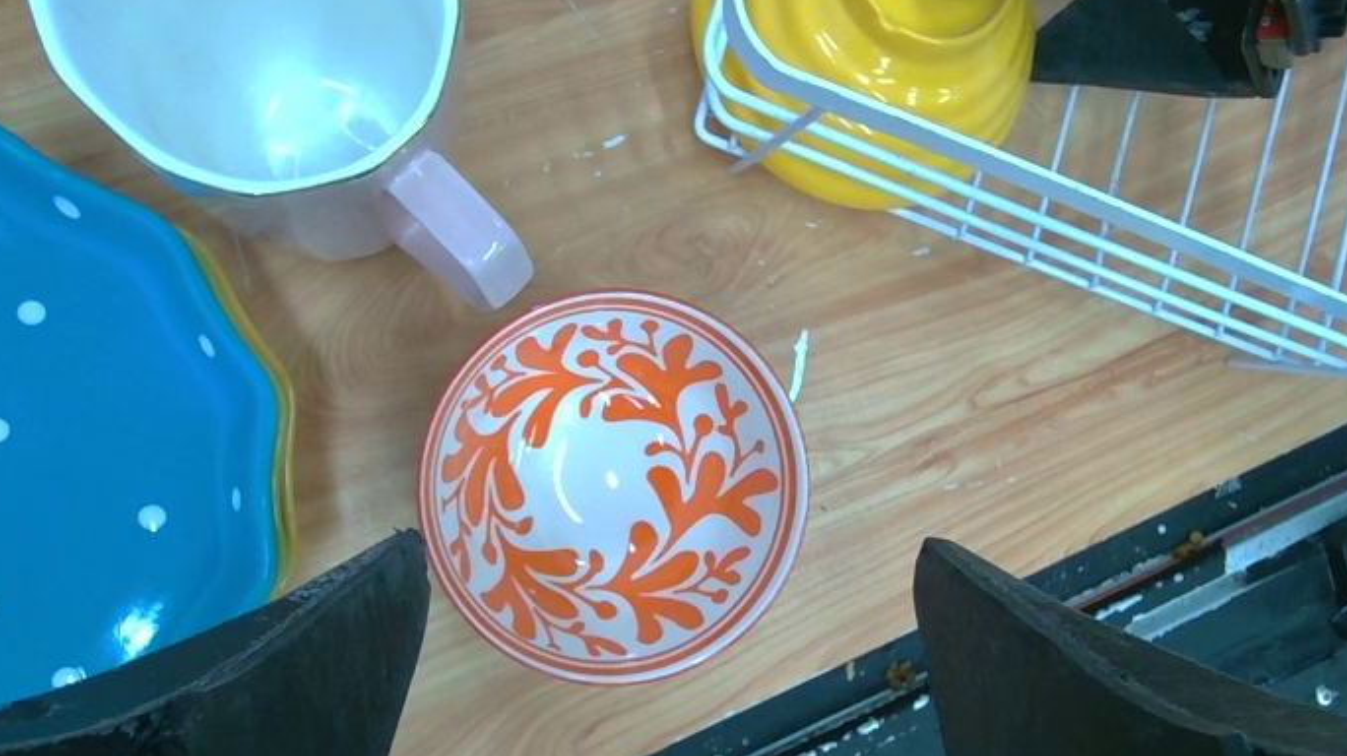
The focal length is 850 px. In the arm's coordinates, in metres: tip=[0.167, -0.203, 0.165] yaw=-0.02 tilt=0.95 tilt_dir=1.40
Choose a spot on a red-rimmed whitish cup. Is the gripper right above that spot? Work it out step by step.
Red-rimmed whitish cup: pixel (613, 467)
Going straight down, the gripper lands at: (580, 525)
Gap right in the picture ≈ 0.011 m
Gap up in the picture ≈ 0.019 m
Picture right, in the arm's axes = (cos(yaw), sin(yaw)) = (cos(-0.02), sin(-0.02)) = (1.000, -0.020)
Picture up, in the arm's axes = (-sin(yaw), cos(yaw)) = (0.020, 1.000)
Move = gap right * picture right + gap up * picture up = 0.011 * (1.000, -0.020) + 0.019 * (0.020, 1.000) = (0.011, 0.019) m
New position = tip + move = (0.167, -0.203) + (0.011, 0.019) = (0.178, -0.184) m
Distance to move = sqrt(0.011^2 + 0.019^2) = 0.022 m
Lined up (within 0.02 m)? 0.022 >= 0.02, so no
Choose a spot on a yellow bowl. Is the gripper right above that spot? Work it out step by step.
Yellow bowl: pixel (926, 46)
Going straight down, the gripper lands at: (580, 525)
Gap right in the picture ≈ 0.098 m
Gap up in the picture ≈ 0.151 m
Picture right, in the arm's axes = (cos(yaw), sin(yaw)) = (cos(-0.02), sin(-0.02)) = (1.000, -0.020)
Picture up, in the arm's axes = (-sin(yaw), cos(yaw)) = (0.020, 1.000)
Move = gap right * picture right + gap up * picture up = 0.098 * (1.000, -0.020) + 0.151 * (0.020, 1.000) = (0.101, 0.149) m
New position = tip + move = (0.167, -0.203) + (0.101, 0.149) = (0.268, -0.054) m
Distance to move = sqrt(0.101^2 + 0.149^2) = 0.180 m
Lined up (within 0.02 m)? 0.180 >= 0.02, so no
